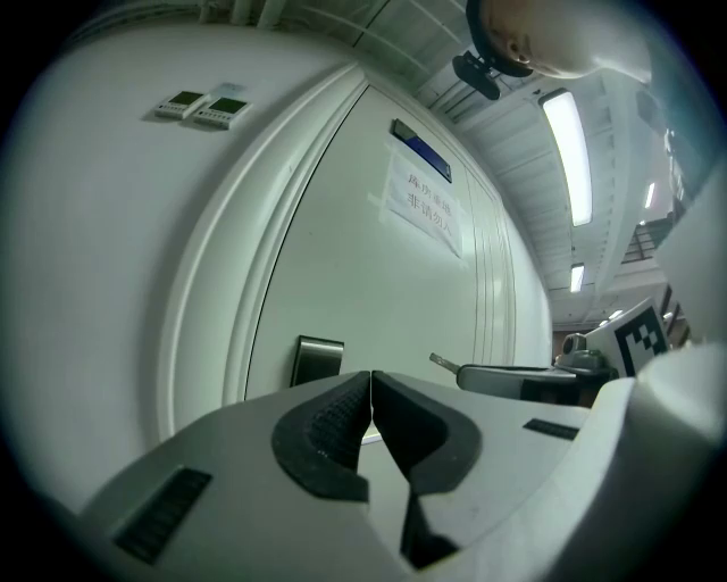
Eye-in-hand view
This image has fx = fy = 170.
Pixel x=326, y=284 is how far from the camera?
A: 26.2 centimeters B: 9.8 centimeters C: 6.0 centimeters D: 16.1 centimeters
A: 26.2 centimeters
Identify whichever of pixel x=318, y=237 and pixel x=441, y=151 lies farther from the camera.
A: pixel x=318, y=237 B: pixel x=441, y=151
B: pixel x=441, y=151
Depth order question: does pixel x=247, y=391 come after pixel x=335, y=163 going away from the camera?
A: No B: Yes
A: No
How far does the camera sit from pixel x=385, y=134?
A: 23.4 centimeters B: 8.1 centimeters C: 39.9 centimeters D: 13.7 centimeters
C: 39.9 centimeters
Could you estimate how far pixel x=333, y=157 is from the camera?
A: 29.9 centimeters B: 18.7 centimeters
A: 29.9 centimeters
